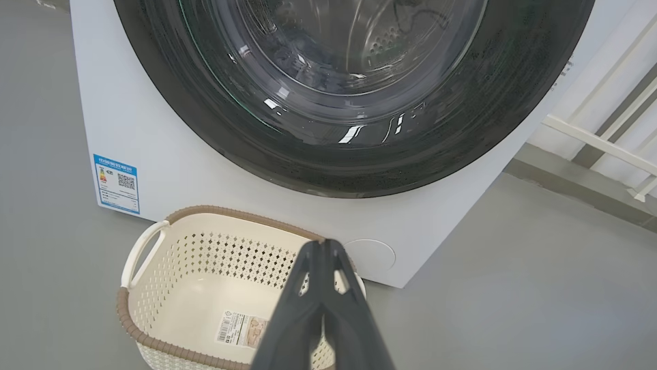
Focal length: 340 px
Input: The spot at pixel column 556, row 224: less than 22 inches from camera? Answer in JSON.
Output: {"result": false}
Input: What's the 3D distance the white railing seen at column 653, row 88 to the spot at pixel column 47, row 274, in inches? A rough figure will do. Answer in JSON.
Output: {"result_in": 66}
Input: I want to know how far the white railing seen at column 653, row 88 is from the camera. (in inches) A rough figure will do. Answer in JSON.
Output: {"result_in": 42}
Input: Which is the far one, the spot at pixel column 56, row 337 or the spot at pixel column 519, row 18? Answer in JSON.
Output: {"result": "spot at pixel column 56, row 337"}
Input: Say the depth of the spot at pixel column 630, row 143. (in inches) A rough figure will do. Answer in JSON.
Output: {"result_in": 48}
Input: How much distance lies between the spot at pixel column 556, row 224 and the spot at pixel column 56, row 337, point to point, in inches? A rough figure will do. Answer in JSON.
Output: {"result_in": 51}
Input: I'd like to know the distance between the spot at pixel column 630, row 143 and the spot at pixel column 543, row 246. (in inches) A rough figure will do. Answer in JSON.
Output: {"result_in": 26}
